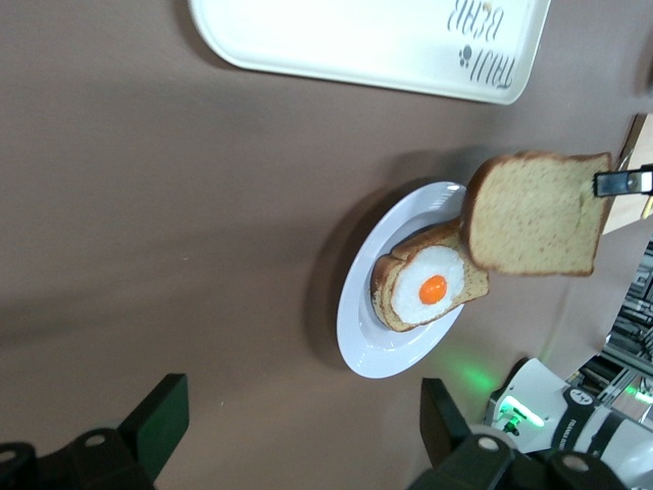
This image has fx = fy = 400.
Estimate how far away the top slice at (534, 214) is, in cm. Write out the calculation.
Real size ≈ 12.1 cm
Edge pixels: (534, 275), (536, 152)
Apparent size = √((536 − 534)² + (275 − 152)²) = 123 px
Distance from the camera = focal length × real size ÷ apparent size = 400 × 12.1 ÷ 123 = 39.3 cm
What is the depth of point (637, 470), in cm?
65.6
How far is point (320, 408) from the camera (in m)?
0.440
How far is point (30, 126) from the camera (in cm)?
19.8
